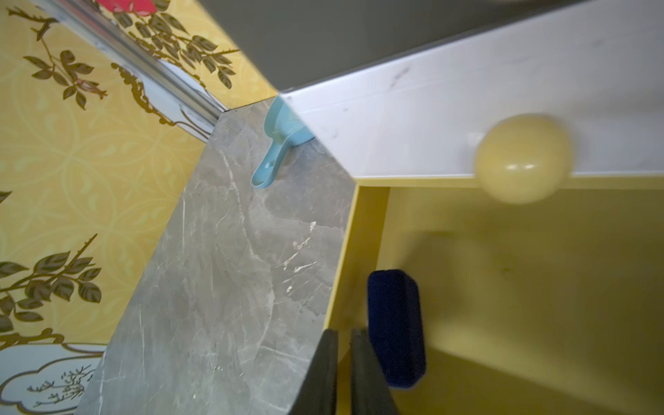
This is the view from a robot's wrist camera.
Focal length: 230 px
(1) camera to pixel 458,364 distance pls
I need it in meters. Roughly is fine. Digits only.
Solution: 0.15
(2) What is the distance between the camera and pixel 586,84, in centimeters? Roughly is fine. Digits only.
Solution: 6
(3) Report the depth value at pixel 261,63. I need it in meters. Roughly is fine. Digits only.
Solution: 0.09
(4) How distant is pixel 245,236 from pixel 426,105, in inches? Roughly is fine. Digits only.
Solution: 12
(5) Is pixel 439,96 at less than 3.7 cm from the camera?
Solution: No
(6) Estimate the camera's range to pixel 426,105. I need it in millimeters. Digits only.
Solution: 87
